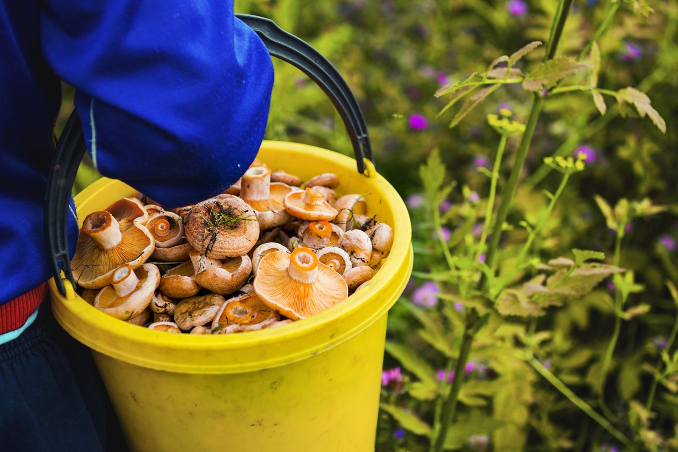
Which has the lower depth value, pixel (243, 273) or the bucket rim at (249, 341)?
The bucket rim at (249, 341), it seems.
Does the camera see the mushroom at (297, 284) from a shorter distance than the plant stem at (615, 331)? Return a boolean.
True
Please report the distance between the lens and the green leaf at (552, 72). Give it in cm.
Somewhere near 63.3 centimetres.
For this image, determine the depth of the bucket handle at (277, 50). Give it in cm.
Close to 65.2 centimetres.
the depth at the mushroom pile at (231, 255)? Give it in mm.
Approximately 659 millimetres.
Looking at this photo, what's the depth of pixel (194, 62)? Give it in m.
0.544 metres, roughly.
